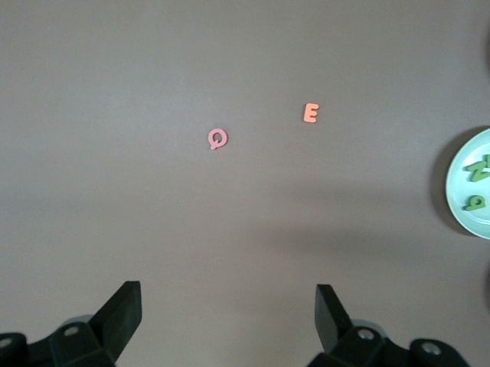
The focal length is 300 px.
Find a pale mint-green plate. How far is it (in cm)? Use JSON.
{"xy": [468, 173], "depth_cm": 51.2}
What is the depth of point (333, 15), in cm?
49.9
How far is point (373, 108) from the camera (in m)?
0.513
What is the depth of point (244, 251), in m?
0.554
